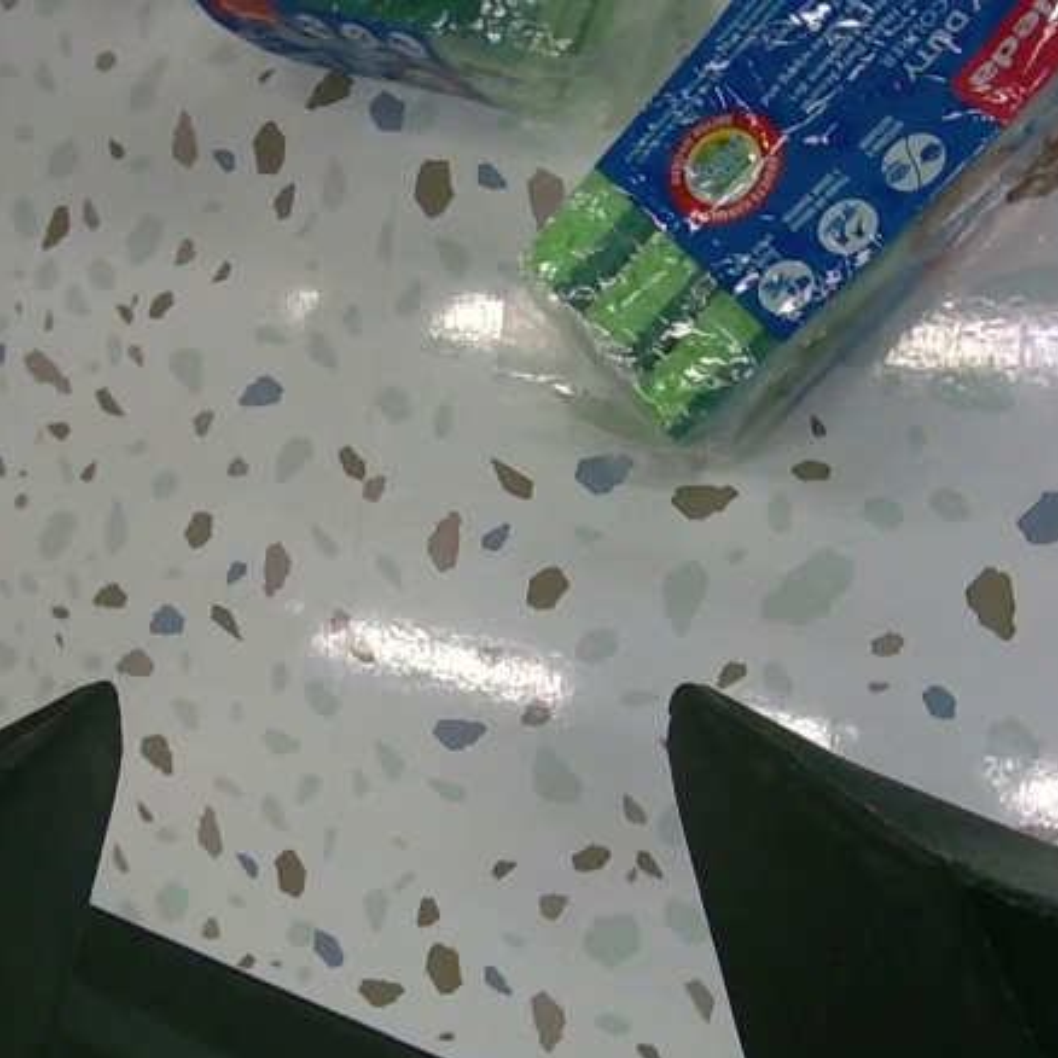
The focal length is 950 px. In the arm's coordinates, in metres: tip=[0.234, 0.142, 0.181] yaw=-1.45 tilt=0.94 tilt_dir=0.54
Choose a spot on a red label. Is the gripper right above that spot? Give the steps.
Red label: pixel (1039, 37)
Going straight down, the gripper lands at: (658, 629)
Error right in the picture ~ 0.090 m
Error up in the picture ~ 0.123 m
Picture right, in the arm's axes = (cos(yaw), sin(yaw)) = (cos(-1.45), sin(-1.45)) = (0.121, -0.993)
Picture up, in the arm's axes = (-sin(yaw), cos(yaw)) = (0.993, 0.121)
Move = error right * picture right + error up * picture up = 0.090 * (0.121, -0.993) + 0.123 * (0.993, 0.121) = (0.133, -0.074) m
Goal = tip + move = (0.234, 0.142) + (0.133, -0.074) = (0.367, 0.068) m
Distance to move = sqrt(0.133**2 + (-0.074)**2) = 0.152 m
Lined up (within 0.02 m)? 0.152 >= 0.02, so no
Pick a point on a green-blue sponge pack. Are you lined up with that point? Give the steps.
Green-blue sponge pack: pixel (829, 143)
Going straight down, the gripper lands at: (658, 629)
Error right in the picture ~ 0.054 m
Error up in the picture ~ 0.110 m
Picture right, in the arm's axes = (cos(yaw), sin(yaw)) = (cos(-1.45), sin(-1.45)) = (0.121, -0.993)
Picture up, in the arm's axes = (-sin(yaw), cos(yaw)) = (0.993, 0.121)
Move = error right * picture right + error up * picture up = 0.054 * (0.121, -0.993) + 0.110 * (0.993, 0.121) = (0.116, -0.040) m
Goal = tip + move = (0.234, 0.142) + (0.116, -0.040) = (0.350, 0.102) m
Distance to move = sqrt(0.116**2 + (-0.040)**2) = 0.123 m
Lined up (within 0.02 m)? 0.123 >= 0.02, so no
